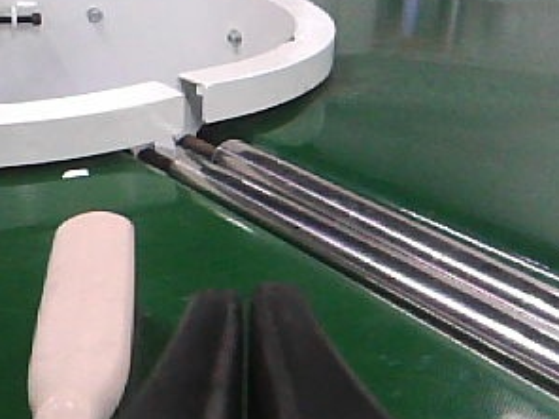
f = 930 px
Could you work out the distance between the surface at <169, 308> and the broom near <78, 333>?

13.6 cm

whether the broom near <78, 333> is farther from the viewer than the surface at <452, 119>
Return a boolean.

false

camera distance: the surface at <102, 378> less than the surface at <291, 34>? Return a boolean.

true

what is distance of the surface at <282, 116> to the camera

79.0 cm

